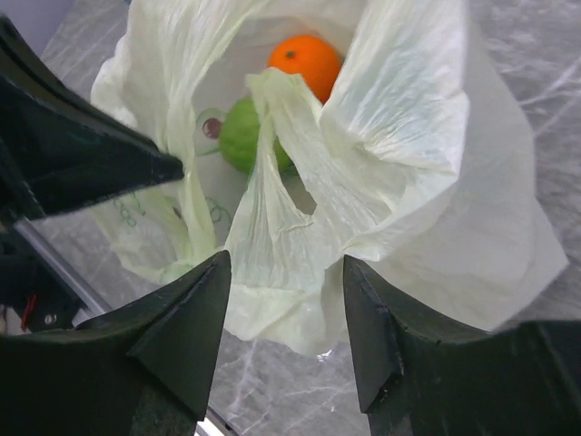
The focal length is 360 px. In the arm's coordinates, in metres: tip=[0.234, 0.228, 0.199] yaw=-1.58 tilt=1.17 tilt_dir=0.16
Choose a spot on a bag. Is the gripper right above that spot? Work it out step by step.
Bag: pixel (428, 202)
Where the gripper would land: (371, 289)
Gap right in the picture ≈ 0.058 m
Gap up in the picture ≈ 0.024 m
Picture right, in the arm's axes = (cos(yaw), sin(yaw)) = (cos(-1.58), sin(-1.58)) = (-0.009, -1.000)
Picture up, in the arm's axes = (-sin(yaw), cos(yaw)) = (1.000, -0.009)
Move = gap right · picture right + gap up · picture up = 0.058 · (-0.009, -1.000) + 0.024 · (1.000, -0.009) = (0.023, -0.058) m
New position = tip + move = (0.234, 0.228) + (0.023, -0.058) = (0.257, 0.170) m
Length of the move = √(0.023² + (-0.058)²) = 0.062 m
Lined up (within 0.02 m)? 0.062 ≥ 0.02, so no
